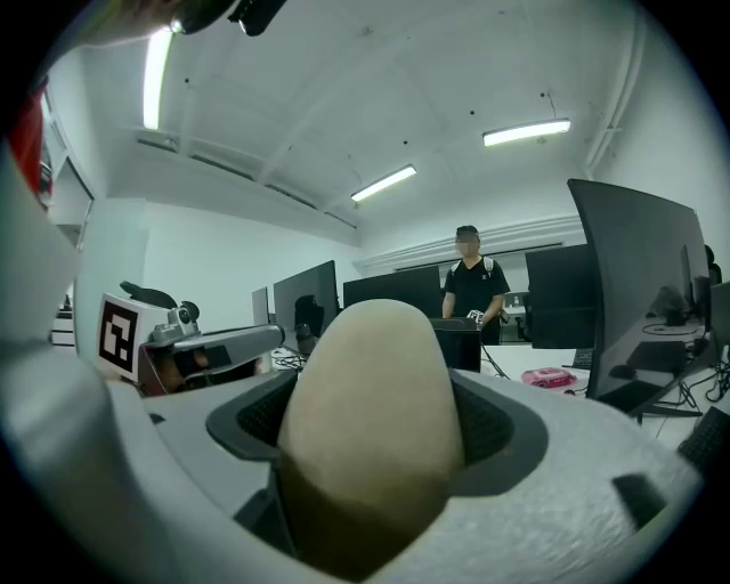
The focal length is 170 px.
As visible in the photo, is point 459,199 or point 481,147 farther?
point 459,199

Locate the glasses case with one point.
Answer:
(372, 422)

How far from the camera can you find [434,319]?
0.537m

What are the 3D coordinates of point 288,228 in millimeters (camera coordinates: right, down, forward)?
(-1570, -1207, 3168)

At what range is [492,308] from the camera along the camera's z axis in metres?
1.125

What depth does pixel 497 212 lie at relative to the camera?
2.511 metres

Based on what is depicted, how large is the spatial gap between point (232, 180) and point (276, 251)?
5.008 ft

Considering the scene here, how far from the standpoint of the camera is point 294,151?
7.182 feet

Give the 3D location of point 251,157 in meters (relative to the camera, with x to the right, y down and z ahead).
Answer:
(-1.907, -2.175, 2.124)

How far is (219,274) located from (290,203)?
6.545ft

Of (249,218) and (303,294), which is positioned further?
(249,218)

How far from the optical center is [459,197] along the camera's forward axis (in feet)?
9.602

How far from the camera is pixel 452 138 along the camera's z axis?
1926 millimetres

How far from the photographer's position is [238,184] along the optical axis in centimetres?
236.9

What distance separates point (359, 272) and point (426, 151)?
10.047 ft

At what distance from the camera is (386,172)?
9.418ft

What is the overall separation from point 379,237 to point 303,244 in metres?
1.874

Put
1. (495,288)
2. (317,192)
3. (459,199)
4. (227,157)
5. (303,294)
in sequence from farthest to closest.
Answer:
1. (317,192)
2. (459,199)
3. (227,157)
4. (495,288)
5. (303,294)
